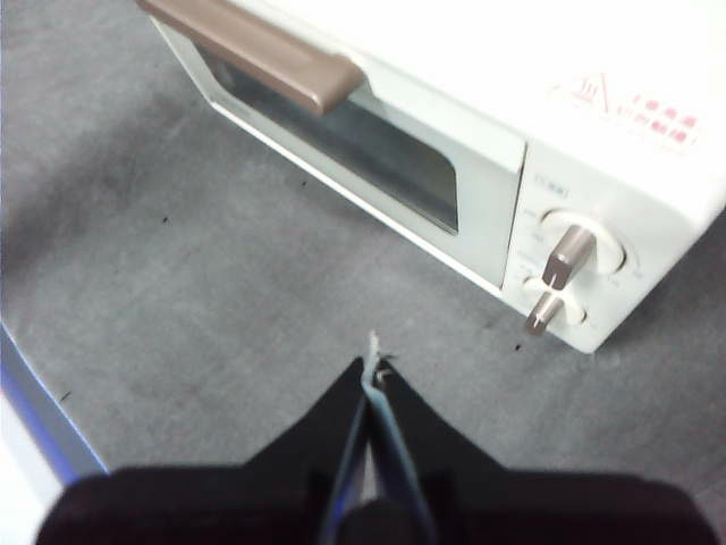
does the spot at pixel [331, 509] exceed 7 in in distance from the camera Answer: Nope.
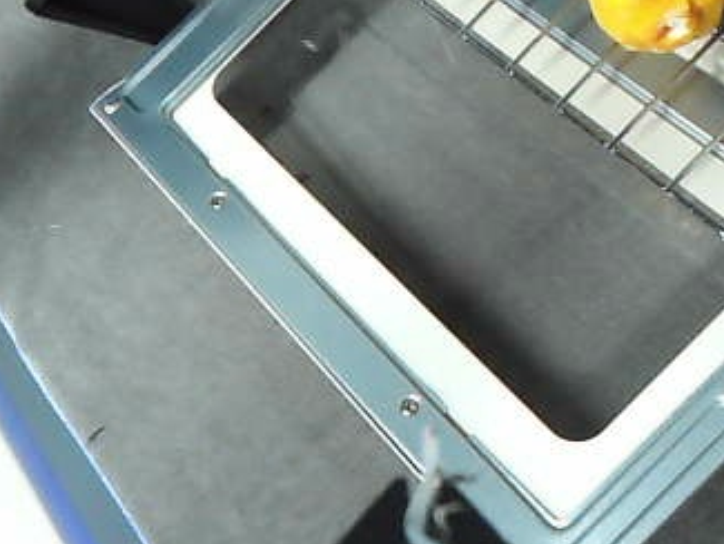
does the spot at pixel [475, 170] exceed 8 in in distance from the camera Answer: Yep.
